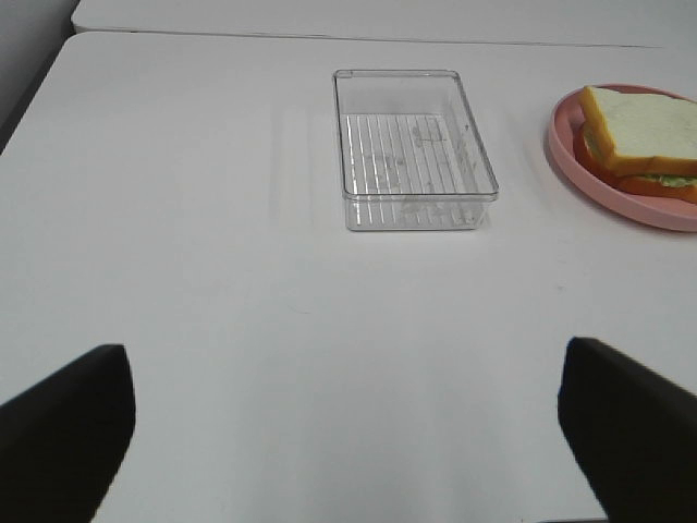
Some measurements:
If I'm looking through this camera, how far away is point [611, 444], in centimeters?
10
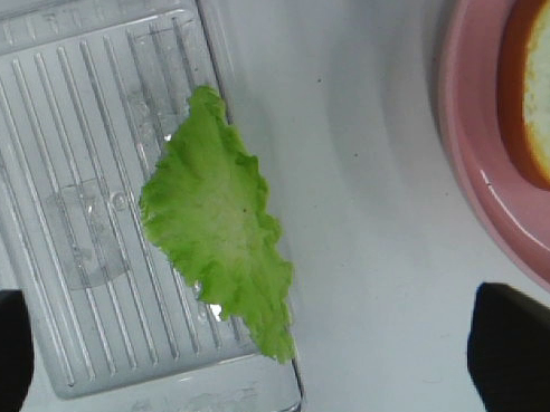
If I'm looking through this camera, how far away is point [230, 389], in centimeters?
28
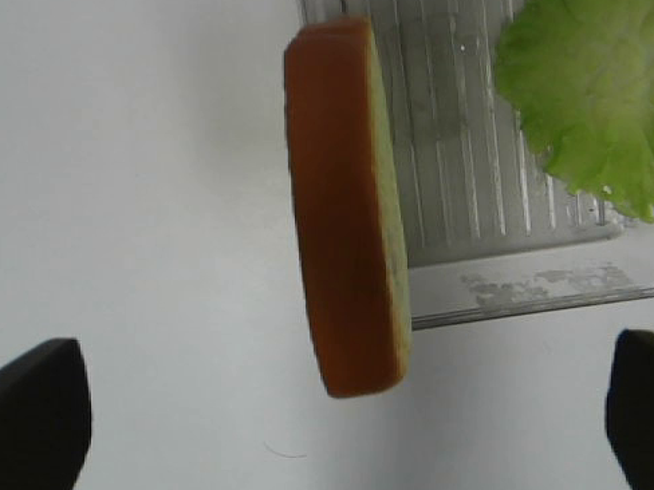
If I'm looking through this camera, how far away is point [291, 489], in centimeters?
31
